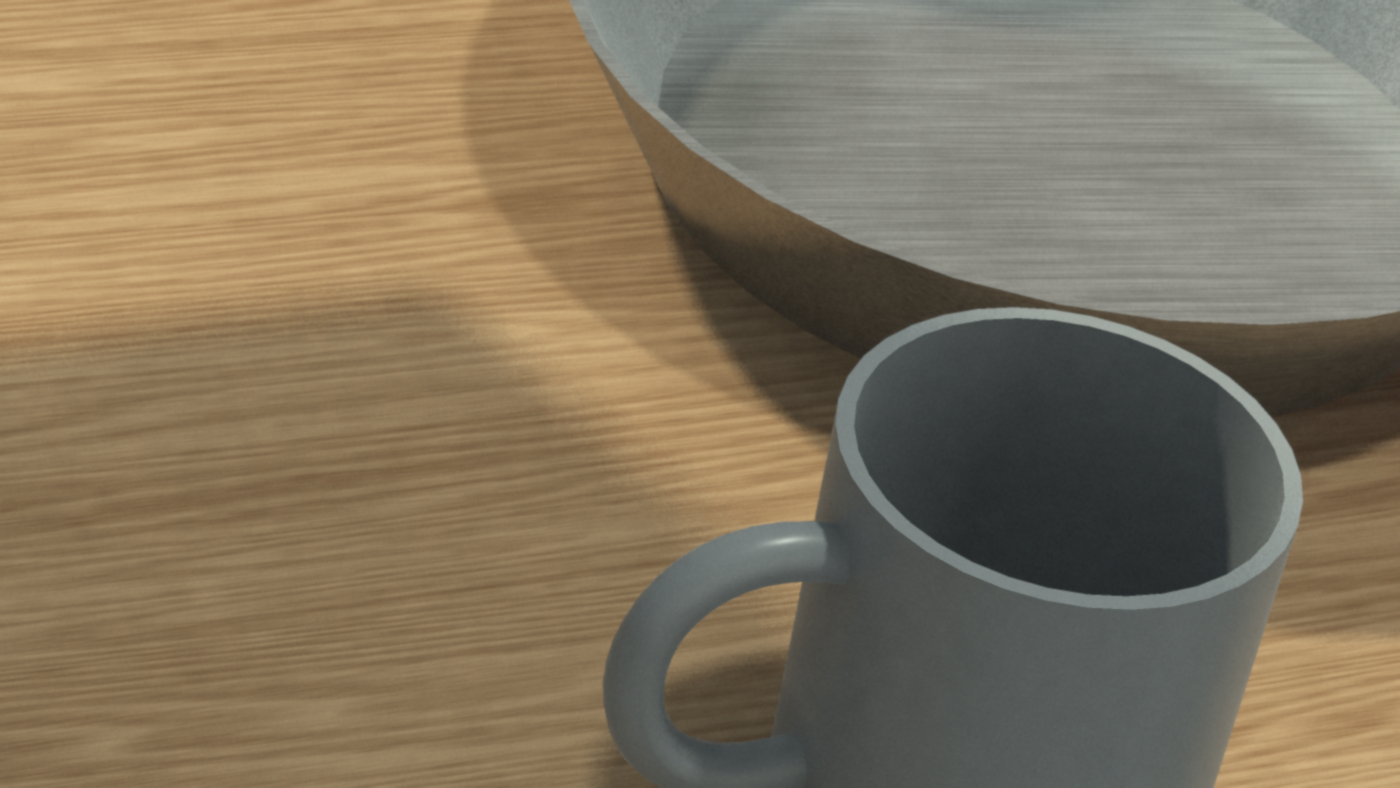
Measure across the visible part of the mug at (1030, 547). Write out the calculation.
Actual size ≈ 9.4 cm
Edges: (696, 547), (1290, 547)
Size in the image = 1290 − 696 = 594 px
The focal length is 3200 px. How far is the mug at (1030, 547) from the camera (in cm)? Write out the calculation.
Distance = focal length × actual size ÷ size in the image = 3200 × 9.4 ÷ 594 = 50.6 cm
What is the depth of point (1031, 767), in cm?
50.8
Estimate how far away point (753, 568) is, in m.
0.50
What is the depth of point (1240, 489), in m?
0.54
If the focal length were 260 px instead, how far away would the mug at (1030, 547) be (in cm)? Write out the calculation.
Distance = focal length × actual size ÷ size in the image = 260 × 9.4 ÷ 594 = 4.1 cm
